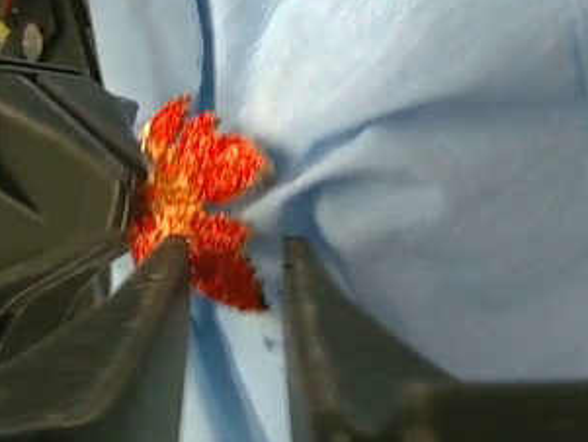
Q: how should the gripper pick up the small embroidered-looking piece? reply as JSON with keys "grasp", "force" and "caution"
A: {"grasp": "pinch a free edge between the fingertips", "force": "light", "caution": "check whether it's attached to the cloth before lifting, and avoid bunching the fabric"}
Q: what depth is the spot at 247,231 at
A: 15.0 centimetres
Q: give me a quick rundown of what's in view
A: A wrinkled light blue cloth fills most of the view, with a shiny red-orange piece with jagged edges on it. Two dark gripper fingers reach in from the bottom, and bulky dark hardware covers part of the left side.
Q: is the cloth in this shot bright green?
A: No, the cloth is light blue.
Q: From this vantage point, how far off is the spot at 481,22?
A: 16.3 centimetres
